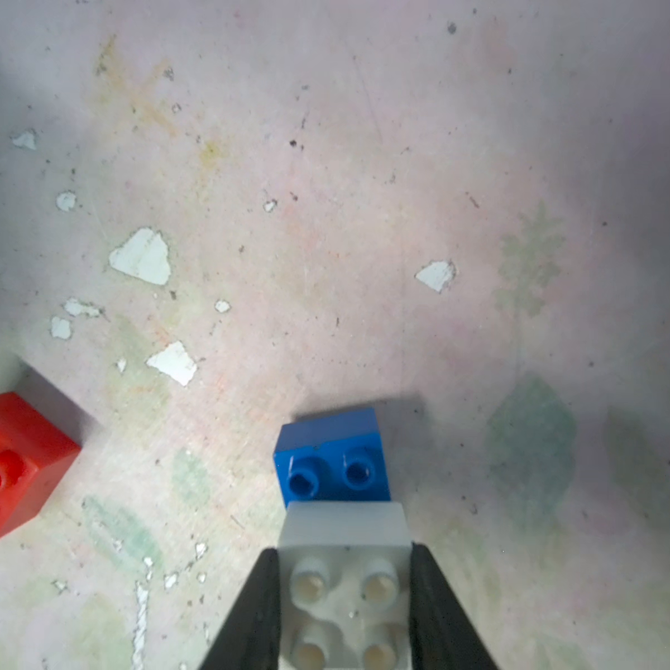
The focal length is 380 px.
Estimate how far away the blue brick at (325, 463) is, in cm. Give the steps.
Physical span ≈ 3.1 cm
Opposite edges: (276, 472), (382, 453)
Span in pixels = √((382 − 276)² + (472 − 453)²) = 108 px
Distance from the camera = focal length × physical span / span in pixels = 380 × 3.1 / 108 = 10.9 cm
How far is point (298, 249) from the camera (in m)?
0.130
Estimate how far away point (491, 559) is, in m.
0.134
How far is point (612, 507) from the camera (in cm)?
13.2
